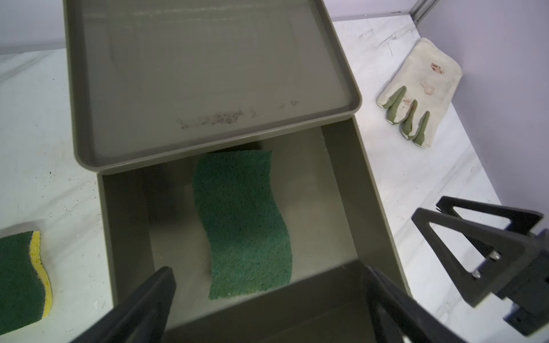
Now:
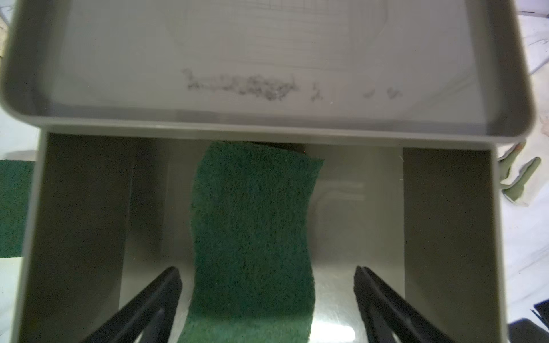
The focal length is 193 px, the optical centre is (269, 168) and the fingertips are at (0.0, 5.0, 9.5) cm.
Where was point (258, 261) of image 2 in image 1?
[248, 223]
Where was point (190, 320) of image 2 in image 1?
[214, 274]
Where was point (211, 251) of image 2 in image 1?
[216, 226]
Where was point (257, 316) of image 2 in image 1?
[256, 257]
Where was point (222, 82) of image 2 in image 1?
[200, 121]
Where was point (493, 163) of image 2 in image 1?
[355, 124]
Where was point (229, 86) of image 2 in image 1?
[205, 122]
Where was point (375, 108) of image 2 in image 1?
[286, 113]
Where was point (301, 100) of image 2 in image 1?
[246, 119]
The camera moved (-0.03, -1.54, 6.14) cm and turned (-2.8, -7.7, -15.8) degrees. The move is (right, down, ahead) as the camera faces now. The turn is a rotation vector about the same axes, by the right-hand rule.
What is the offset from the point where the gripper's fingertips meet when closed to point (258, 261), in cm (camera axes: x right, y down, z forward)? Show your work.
In image 1: (248, 223)
Lens distortion: small
With the camera's turn undone = (248, 223) rotated by (2.8, 7.7, 15.8) degrees = (261, 208)
Shift in y = 208 − 261 = -53 px
Pixels from centre = 208 − 168 = 40 px
Depth = (focal length × move down − pixels from centre × move ahead) ÷ shift = (193 × (-1.54) − 40 × 6.14) ÷ (-53) = (-297.22 − 245.6) ÷ (-53) = -542.82 ÷ (-53) = 10.2 cm
Right of the camera ≈ -0.6 cm
Down from the camera ≈ 4.6 cm
Offset = (right, down, depth) − fingertips = (-0.6, 4.6, 10.2) − (0.0, 5.0, 9.5) = (-0.6, -0.4, 0.7) cm
Would the fingertips close on that exact spot? maybe
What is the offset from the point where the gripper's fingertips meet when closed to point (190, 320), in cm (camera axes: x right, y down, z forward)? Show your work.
In image 1: (214, 274)
Lens distortion: small
With the camera's turn undone = (214, 274) rotated by (2.8, 7.7, 15.8) degrees = (218, 244)
Shift in y = 244 − 320 = -76 px
Pixels from centre = 244 − 168 = 76 px
Depth = (focal length × move down − pixels from centre × move ahead) ÷ shift = (193 × (-1.54) − 76 × 6.14) ÷ (-76) = (-297.22 − 466.64) ÷ (-76) = -763.86 ÷ (-76) = 10.1 cm
Right of the camera ≈ -4.1 cm
Down from the camera ≈ 7.5 cm
Offset = (right, down, depth) − fingertips = (-4.1, 7.5, 10.1) − (0.0, 5.0, 9.5) = (-4.1, 2.5, 0.6) cm
Would the fingertips close on that exact spot? no
